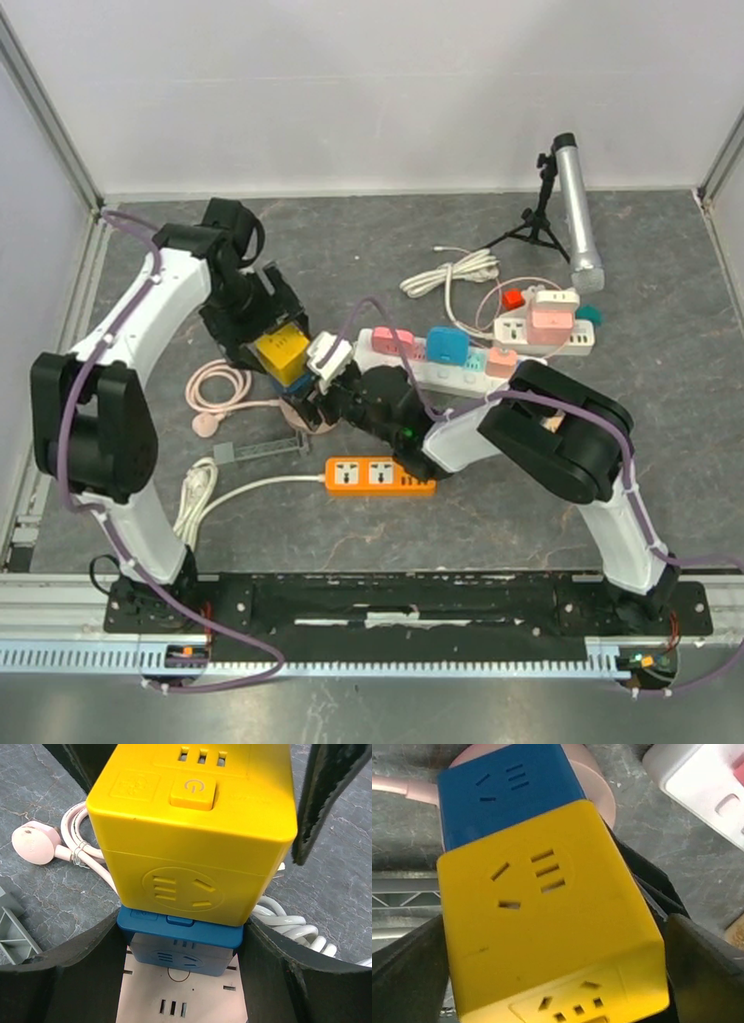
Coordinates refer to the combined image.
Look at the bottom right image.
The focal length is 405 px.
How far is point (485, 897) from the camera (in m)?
0.125
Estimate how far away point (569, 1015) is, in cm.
12.3
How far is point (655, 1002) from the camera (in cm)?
12.9
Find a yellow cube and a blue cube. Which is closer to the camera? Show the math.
Yellow cube: pixel (548, 917), depth ≈ 11.7 cm
Blue cube: pixel (506, 788), depth ≈ 16.4 cm
Comparison: 11.7 < 16.4
Closer: yellow cube
